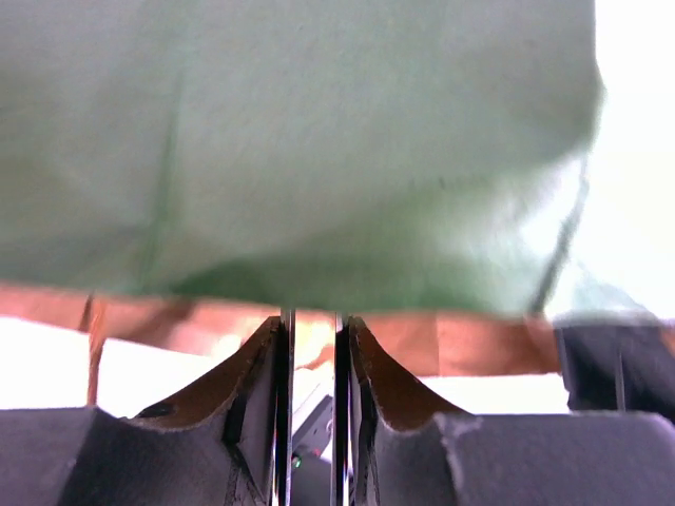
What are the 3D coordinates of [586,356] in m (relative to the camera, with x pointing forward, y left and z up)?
(0.178, -0.106, -0.044)

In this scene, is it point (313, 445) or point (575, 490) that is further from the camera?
point (313, 445)

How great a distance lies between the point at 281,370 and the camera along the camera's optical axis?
12.2 centimetres

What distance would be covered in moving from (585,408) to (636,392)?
25 mm

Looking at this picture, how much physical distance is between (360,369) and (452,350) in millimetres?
120

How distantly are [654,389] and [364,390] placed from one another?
14.7 centimetres

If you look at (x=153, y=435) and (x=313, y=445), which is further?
(x=313, y=445)

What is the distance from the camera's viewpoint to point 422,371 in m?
0.200

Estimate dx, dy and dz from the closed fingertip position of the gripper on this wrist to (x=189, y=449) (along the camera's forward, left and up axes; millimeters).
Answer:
(-103, 9, 3)

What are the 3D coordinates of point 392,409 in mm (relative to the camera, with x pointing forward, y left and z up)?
(73, -9, -27)

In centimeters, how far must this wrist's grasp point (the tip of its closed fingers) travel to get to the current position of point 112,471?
11.3

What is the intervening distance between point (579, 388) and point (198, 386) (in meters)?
0.172

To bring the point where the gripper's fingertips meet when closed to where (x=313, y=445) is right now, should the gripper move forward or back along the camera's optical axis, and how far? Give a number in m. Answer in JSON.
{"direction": "forward", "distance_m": 0.276}

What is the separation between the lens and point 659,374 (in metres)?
0.162

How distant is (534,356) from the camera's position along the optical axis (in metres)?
0.199

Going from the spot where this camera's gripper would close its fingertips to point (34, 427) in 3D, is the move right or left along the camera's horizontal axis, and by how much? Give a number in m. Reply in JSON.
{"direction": "left", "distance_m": 0.017}

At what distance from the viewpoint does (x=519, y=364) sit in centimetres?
19.8

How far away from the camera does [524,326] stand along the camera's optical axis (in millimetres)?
204

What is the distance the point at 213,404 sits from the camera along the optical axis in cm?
7.6

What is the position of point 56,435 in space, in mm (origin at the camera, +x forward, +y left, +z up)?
(32, 23, -14)

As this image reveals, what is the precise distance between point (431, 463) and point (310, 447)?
0.408 meters

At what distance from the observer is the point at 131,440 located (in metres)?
0.038

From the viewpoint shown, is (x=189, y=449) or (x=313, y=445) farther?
(x=313, y=445)

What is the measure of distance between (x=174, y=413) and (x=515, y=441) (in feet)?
0.189

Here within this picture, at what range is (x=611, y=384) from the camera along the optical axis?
0.178 m
